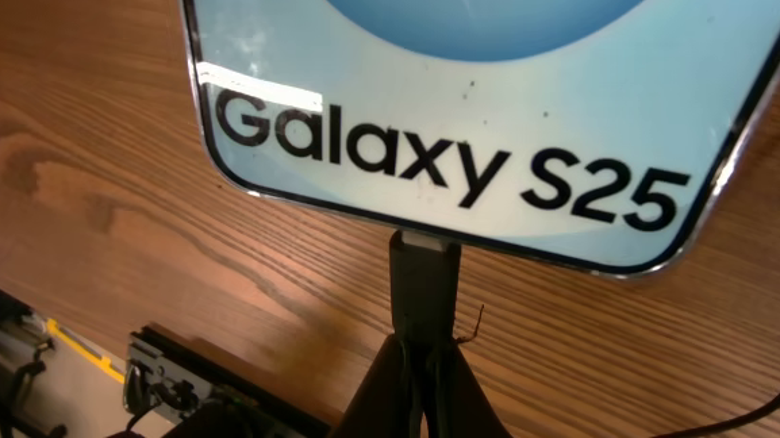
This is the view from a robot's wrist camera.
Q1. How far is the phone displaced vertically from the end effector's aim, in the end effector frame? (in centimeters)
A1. 5.9 cm up.

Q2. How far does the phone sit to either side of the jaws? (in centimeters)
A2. 1.0 cm right.

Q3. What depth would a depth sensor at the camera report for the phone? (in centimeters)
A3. 5.5 cm.

